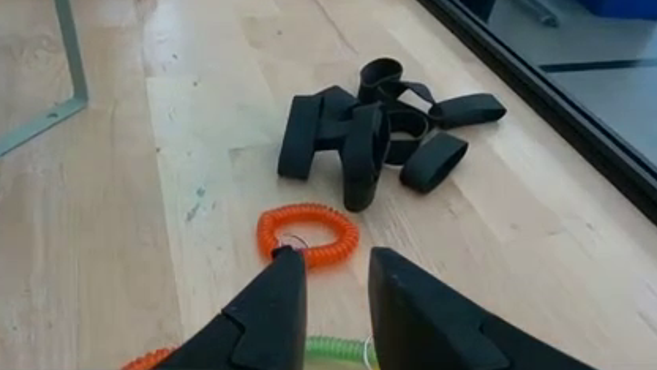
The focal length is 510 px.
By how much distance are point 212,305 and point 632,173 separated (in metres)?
0.287

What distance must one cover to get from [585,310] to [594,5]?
3078mm

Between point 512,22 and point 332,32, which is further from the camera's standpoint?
point 512,22

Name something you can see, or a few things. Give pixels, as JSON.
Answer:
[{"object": "rings", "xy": [311, 233]}]

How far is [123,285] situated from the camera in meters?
0.247

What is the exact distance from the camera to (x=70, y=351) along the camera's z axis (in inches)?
8.57

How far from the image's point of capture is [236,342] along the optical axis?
6.4 cm

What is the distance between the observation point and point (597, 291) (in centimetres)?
29.2

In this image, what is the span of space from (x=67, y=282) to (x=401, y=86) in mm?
270

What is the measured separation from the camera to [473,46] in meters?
0.494

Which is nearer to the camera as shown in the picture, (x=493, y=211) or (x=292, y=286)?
(x=292, y=286)

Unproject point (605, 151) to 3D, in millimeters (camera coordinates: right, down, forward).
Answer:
(192, -24, 370)

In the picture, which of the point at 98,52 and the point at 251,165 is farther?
the point at 98,52

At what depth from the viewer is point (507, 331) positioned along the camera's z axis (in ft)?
0.232

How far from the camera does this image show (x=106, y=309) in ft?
0.775

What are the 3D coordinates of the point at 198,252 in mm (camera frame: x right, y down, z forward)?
(-71, 36, 271)

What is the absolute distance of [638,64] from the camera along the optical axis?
252.2 centimetres

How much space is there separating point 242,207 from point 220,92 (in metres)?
0.126
